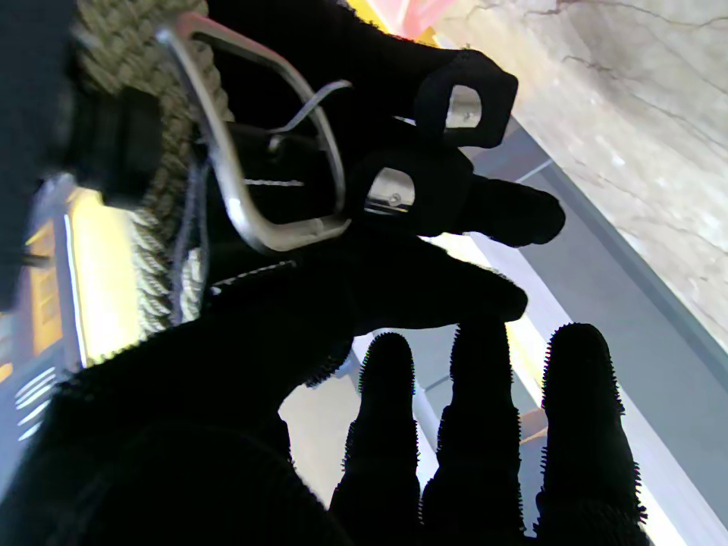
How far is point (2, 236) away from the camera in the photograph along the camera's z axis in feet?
0.155

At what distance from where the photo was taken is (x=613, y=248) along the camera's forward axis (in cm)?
39.6

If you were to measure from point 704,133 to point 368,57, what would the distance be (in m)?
0.178

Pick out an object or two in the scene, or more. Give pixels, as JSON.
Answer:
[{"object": "silver metal frame buckle", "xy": [257, 152]}]

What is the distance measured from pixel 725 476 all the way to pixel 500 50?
0.402 meters

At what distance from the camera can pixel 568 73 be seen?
0.288m

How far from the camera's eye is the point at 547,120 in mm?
382

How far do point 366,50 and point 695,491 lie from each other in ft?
1.323

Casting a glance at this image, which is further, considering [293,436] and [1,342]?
[1,342]

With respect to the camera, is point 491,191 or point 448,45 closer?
point 491,191

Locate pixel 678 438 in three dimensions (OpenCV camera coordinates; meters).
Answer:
(0.261, 0.137, 0.330)

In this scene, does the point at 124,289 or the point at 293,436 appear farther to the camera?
the point at 124,289

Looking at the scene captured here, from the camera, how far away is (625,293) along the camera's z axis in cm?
38.0

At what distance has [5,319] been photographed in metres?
0.681

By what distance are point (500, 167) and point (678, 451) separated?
1.031 ft

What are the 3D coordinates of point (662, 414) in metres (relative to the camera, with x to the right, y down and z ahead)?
(0.253, 0.120, 0.339)

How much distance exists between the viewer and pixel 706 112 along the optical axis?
0.615 ft

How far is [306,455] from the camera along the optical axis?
42.4 cm
